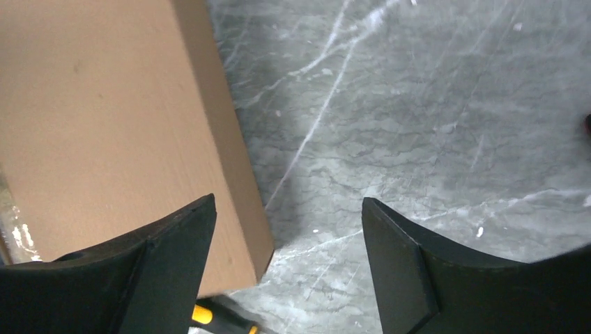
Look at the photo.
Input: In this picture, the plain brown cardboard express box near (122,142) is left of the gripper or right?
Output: left
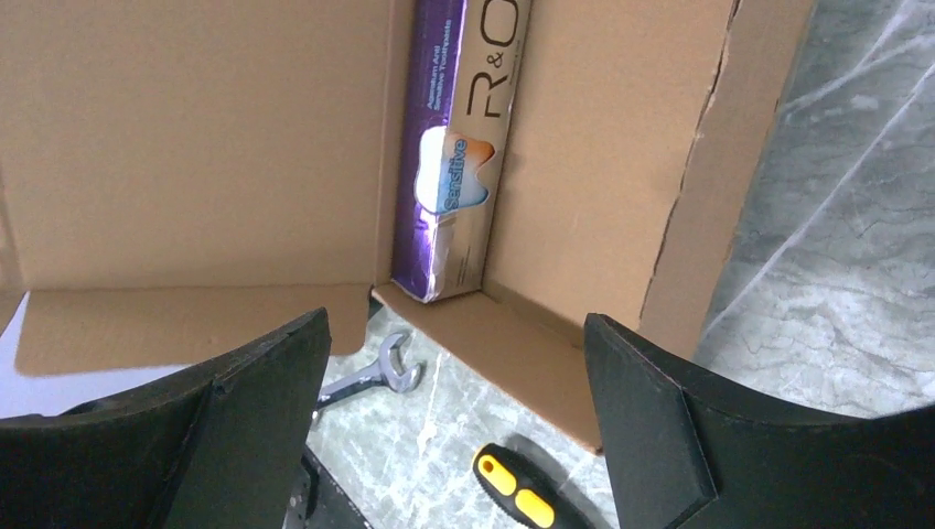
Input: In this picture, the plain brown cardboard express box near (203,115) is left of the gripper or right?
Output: left
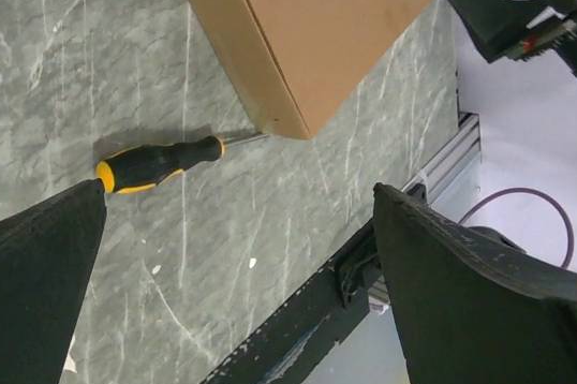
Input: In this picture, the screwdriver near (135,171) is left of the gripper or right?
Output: left
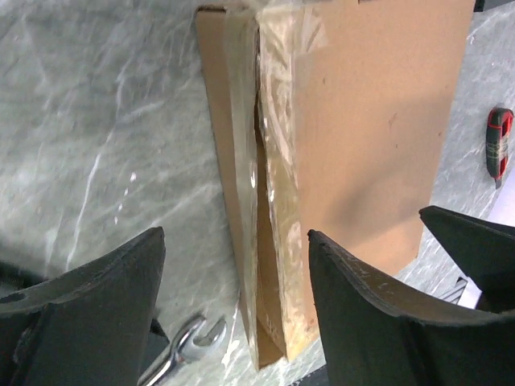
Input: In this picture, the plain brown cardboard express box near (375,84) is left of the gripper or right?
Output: right
